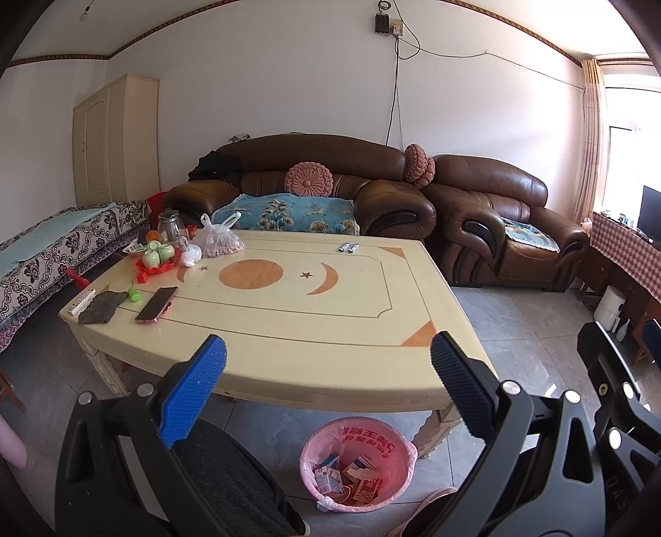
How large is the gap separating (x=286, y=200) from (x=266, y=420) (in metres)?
1.344

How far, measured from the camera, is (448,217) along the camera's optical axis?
1439mm

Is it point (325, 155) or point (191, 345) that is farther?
point (325, 155)

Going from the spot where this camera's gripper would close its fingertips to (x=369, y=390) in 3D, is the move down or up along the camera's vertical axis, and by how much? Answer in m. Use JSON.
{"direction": "down", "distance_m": 0.194}

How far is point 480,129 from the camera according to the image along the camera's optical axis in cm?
183.8

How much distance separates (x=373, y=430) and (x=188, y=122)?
2.933m

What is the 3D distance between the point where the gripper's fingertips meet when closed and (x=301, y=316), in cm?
48.9

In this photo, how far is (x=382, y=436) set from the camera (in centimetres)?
53.2

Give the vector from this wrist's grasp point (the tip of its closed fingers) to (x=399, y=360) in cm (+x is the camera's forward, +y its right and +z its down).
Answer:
(35.5, 14.1, 16.2)

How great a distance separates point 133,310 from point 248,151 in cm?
176.1

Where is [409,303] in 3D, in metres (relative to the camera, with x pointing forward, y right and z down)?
(0.670, 0.215, 0.105)

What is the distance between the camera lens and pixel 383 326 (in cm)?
58.2

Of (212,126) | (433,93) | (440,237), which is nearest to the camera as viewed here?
(440,237)

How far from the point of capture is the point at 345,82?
182.7 cm

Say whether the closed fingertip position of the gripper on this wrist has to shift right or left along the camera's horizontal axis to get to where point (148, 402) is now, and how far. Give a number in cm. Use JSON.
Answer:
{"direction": "left", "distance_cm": 6.3}

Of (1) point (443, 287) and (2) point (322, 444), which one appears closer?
(2) point (322, 444)

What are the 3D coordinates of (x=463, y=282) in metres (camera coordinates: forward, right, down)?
(1.610, 0.928, 0.118)

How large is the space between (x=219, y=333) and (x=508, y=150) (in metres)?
2.736

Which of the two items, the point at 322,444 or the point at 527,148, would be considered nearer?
the point at 322,444

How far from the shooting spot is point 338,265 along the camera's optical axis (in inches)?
33.47

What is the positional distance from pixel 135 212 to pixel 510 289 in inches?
121.16

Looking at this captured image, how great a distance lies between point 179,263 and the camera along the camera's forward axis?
2.651 ft

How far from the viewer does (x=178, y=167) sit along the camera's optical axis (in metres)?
2.289

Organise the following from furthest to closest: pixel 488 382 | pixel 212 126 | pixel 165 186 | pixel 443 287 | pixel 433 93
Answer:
pixel 165 186 > pixel 212 126 > pixel 433 93 > pixel 443 287 > pixel 488 382

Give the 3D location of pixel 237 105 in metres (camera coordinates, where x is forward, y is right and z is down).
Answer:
(1.976, -0.895, -1.538)

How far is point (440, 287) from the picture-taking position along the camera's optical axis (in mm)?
750

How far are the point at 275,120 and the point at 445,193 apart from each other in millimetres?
1602
